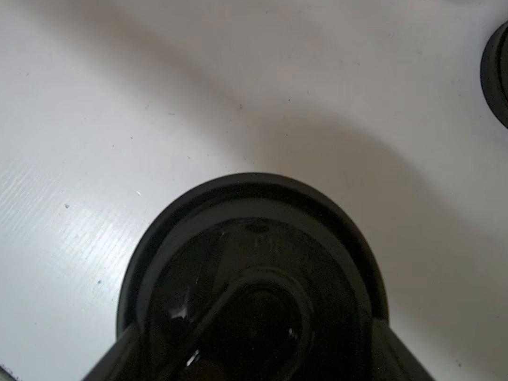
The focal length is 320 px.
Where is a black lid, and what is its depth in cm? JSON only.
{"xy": [251, 299], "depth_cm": 9.1}
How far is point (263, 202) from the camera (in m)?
0.096
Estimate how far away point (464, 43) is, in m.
0.224
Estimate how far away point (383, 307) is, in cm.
9.9
